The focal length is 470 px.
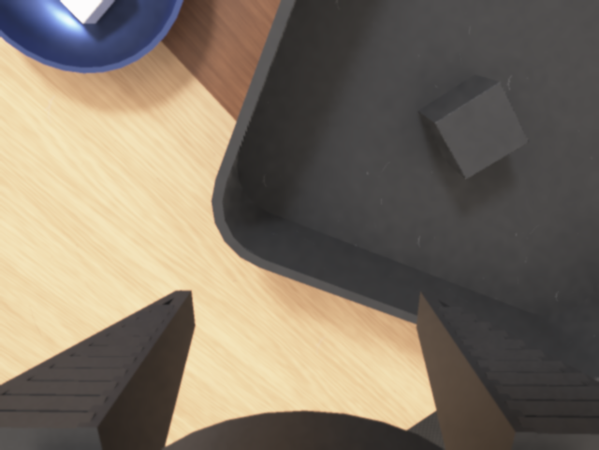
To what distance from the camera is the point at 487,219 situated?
32.5cm

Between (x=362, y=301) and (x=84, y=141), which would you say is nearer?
(x=362, y=301)

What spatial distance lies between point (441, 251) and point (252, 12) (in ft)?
0.66

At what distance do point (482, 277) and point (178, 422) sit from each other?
0.27 m

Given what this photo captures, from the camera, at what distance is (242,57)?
0.936 feet

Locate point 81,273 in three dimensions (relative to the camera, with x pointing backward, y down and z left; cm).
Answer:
(-34.1, 3.5, 15.6)

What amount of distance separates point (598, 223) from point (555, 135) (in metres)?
0.07

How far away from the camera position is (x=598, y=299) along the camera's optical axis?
0.34 metres

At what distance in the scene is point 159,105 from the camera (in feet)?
0.97

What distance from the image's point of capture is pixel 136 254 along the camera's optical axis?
1.102 feet

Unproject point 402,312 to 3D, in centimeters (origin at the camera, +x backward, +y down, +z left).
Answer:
(-27.2, 5.0, -5.9)

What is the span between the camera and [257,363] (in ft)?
1.23

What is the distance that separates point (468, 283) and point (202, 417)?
241 mm

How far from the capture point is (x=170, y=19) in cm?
25.0

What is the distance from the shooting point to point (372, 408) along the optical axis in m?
0.39

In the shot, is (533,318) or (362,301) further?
(533,318)

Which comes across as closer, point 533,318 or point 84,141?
point 84,141
